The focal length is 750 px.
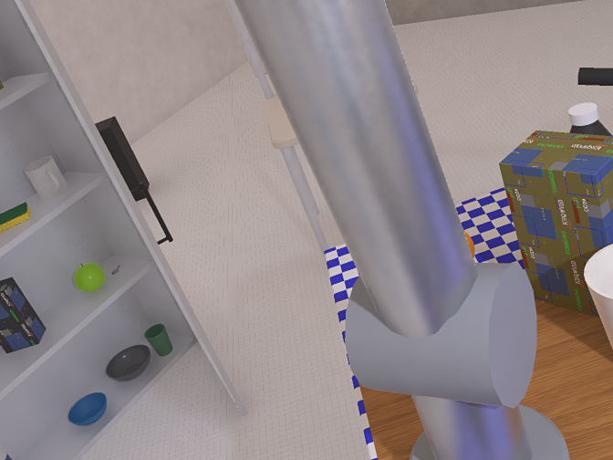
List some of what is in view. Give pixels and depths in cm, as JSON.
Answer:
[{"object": "box", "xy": [570, 208], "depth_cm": 71.4}]

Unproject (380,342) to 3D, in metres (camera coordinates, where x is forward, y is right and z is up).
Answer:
(0.538, 0.053, -0.081)

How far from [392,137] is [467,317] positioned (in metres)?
0.144

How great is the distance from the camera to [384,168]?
44.2 cm

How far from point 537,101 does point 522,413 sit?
233.0 cm

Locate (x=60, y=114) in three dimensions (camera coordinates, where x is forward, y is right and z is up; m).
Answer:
(1.902, -0.630, 0.296)

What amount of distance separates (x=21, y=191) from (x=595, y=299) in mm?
1664

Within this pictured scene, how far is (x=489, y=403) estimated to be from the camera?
524 mm

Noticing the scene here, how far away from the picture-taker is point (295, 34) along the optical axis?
39.6 centimetres

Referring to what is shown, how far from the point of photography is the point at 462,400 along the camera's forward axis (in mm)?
532

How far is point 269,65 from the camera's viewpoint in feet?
1.390

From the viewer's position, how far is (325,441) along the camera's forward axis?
171.2 cm

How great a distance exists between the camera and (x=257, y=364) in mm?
2038

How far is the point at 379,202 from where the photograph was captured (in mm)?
454

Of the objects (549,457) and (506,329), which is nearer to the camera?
(506,329)

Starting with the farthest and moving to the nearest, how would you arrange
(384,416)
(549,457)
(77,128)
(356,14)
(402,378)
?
(77,128)
(384,416)
(549,457)
(402,378)
(356,14)

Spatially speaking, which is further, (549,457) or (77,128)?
(77,128)

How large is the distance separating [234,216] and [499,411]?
234.3 cm
